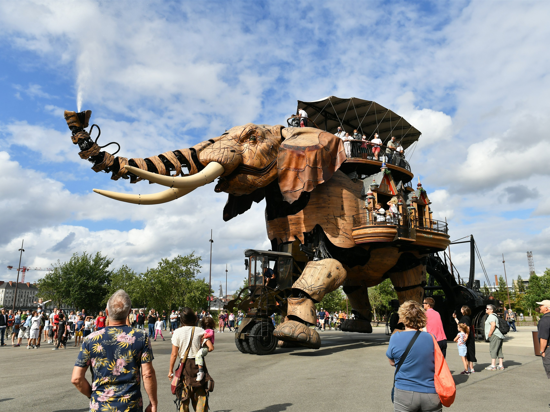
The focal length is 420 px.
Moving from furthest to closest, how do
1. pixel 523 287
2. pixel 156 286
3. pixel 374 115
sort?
1. pixel 523 287
2. pixel 156 286
3. pixel 374 115

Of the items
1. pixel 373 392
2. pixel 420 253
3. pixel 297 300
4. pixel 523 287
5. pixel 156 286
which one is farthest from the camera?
pixel 523 287

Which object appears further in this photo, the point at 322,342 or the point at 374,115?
the point at 374,115

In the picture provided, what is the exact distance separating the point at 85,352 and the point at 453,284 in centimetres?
1640

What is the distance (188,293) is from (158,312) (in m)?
5.26

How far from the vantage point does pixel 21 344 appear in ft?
60.6

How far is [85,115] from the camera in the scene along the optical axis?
8486mm

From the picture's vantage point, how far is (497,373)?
8.45 metres

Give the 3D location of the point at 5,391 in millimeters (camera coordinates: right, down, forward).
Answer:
(-4374, 3016, 6914)

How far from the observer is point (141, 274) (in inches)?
1566

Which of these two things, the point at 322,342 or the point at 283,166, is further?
the point at 322,342

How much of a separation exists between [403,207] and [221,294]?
47.0 m

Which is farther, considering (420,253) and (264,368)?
(420,253)

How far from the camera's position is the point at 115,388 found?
9.44 feet

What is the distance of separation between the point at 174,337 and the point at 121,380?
1705mm

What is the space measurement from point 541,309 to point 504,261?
221ft

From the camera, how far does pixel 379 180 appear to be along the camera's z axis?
13585mm

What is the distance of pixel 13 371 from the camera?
30.4 feet

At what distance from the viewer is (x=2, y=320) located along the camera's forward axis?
662 inches

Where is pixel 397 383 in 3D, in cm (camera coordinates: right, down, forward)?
(97, 140, 334)

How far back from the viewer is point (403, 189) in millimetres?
15105

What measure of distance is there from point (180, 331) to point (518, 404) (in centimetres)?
482

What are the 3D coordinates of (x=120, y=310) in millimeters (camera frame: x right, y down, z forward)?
(-1081, 735, 2978)
